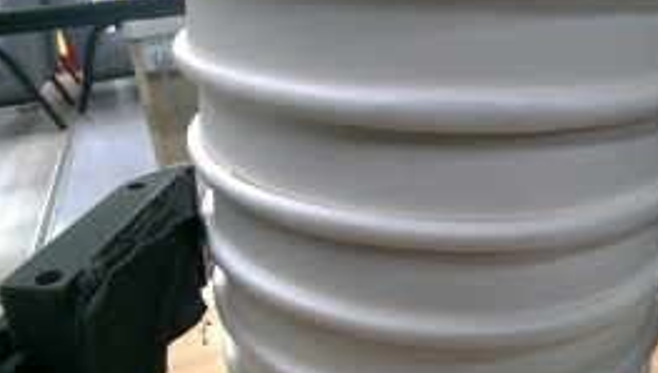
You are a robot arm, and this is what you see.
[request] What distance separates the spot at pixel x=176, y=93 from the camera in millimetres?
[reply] 1480
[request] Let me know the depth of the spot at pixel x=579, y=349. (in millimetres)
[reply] 64
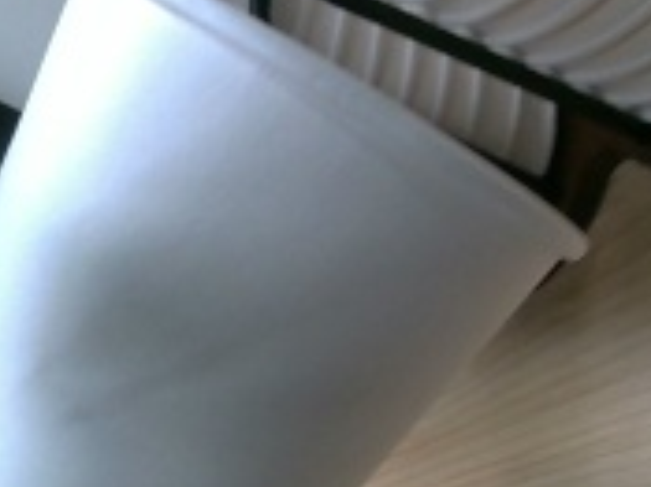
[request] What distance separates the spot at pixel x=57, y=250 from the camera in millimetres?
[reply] 104
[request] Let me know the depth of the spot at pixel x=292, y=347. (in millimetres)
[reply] 101
